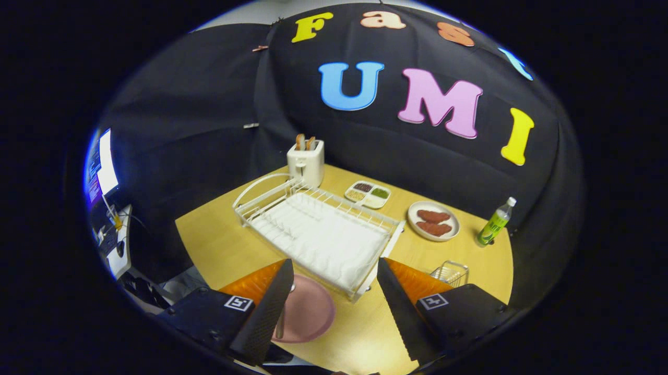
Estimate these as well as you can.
The 3D distance between the surface at (410, 290) and the wooden table at pixel (213, 245) comes to 49.5 centimetres.
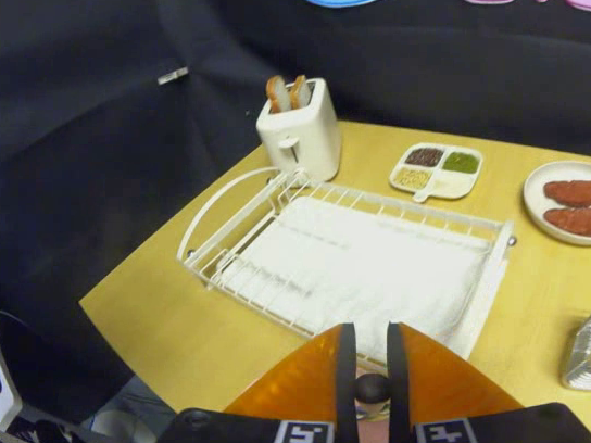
The 3D distance between the white plate at pixel (579, 202) and the surface at (515, 426) comes to 53.8 centimetres.
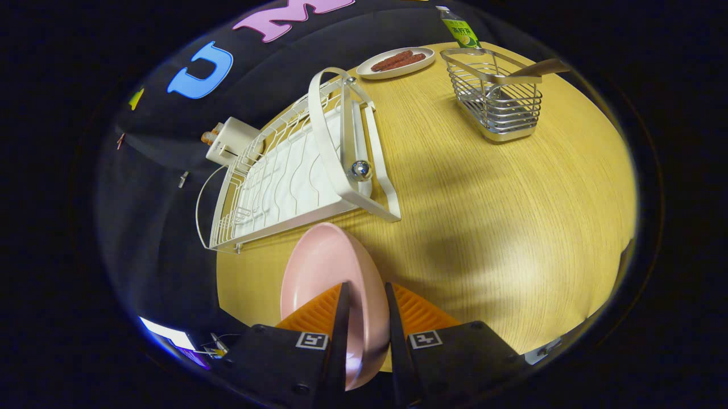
The 3D distance between the surface at (307, 192) and the desk at pixel (512, 227) comes to 26.1 centimetres.
